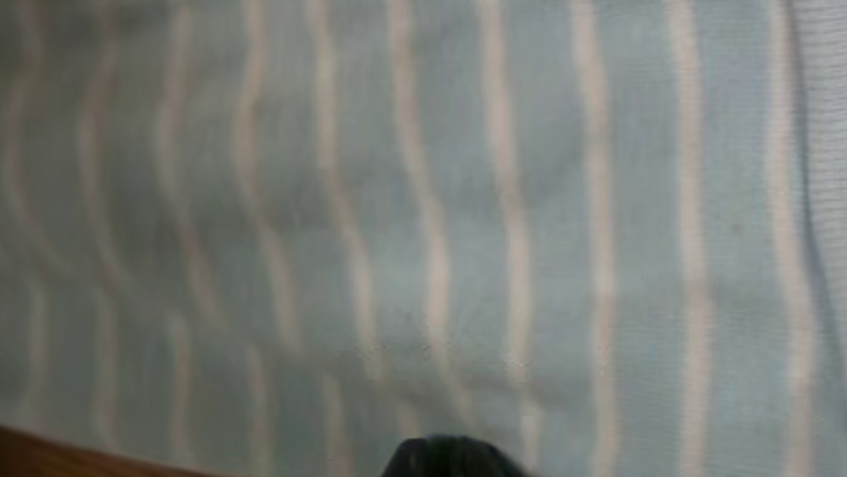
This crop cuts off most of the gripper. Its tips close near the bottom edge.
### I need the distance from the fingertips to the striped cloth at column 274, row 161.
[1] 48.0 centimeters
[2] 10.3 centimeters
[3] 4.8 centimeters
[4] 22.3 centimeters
[3]

